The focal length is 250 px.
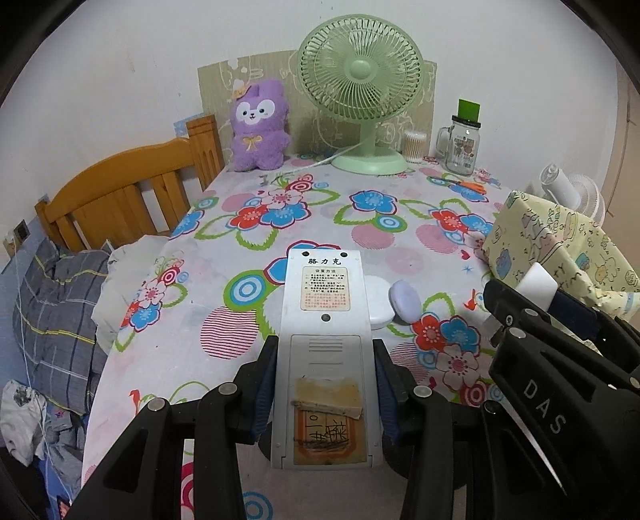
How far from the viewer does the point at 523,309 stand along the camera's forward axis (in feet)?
0.29

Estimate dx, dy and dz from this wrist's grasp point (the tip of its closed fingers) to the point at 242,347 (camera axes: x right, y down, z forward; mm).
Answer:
(-68, 22, 63)

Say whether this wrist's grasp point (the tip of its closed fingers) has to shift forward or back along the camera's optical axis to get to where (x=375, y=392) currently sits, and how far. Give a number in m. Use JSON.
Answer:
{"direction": "back", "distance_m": 0.037}

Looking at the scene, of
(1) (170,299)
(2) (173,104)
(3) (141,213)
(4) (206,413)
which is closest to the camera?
(4) (206,413)

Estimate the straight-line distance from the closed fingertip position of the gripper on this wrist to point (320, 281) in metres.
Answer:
0.03

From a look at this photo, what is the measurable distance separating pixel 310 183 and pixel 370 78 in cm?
22.2

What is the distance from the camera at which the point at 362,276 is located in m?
0.14

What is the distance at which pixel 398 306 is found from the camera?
0.19 metres

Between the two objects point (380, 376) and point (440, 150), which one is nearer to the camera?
point (380, 376)

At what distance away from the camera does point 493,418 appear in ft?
0.19

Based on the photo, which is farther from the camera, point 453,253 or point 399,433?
point 453,253

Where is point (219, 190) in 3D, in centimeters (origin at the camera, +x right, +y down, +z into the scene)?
(-20.2, -17.5, 43.1)

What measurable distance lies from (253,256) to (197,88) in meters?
0.52

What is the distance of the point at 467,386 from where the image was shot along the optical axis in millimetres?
157

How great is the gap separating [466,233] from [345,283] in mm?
267

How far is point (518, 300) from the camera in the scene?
9.2 centimetres

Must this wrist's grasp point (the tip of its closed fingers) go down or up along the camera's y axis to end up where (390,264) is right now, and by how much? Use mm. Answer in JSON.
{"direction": "up", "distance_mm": 52}

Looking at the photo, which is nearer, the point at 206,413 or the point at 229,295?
the point at 206,413

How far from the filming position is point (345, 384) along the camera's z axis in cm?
9.5

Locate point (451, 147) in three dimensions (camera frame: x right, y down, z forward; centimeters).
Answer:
(29.7, -30.6, 45.5)

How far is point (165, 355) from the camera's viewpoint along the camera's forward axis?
0.18m

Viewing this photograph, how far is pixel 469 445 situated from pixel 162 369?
22.5 centimetres

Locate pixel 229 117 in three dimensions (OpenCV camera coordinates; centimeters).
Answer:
(-23.3, -40.5, 48.4)

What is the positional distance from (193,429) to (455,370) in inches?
7.30

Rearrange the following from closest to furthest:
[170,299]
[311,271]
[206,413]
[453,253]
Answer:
[206,413] < [311,271] < [170,299] < [453,253]

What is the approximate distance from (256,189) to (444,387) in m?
0.42

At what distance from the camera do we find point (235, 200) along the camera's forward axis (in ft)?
1.28
